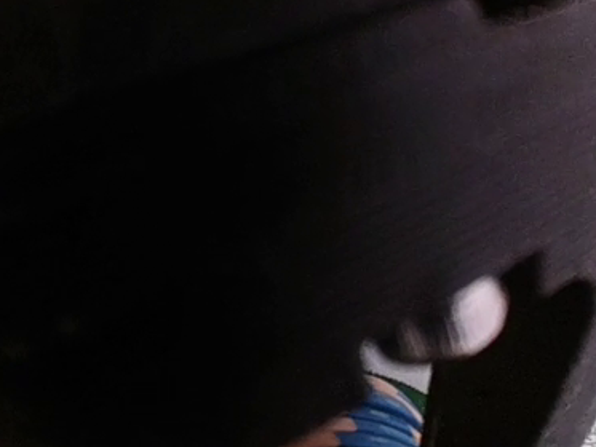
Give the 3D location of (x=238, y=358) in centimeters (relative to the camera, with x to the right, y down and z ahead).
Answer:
(-0.3, 0.7, 2.9)

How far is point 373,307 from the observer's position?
1.13 inches

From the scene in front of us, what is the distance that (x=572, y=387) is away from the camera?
0.111 ft

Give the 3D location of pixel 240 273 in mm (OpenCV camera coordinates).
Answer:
(-3, 3, 28)

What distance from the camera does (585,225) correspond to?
0.03 metres

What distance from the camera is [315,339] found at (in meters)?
0.03

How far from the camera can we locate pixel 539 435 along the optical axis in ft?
0.12

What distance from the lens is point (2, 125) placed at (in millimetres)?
24

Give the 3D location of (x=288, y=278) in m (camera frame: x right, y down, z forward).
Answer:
(0.000, 0.003, 0.028)

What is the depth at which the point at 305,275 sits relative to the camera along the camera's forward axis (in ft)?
0.09

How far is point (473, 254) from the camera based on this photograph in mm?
27

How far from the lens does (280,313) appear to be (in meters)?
0.03
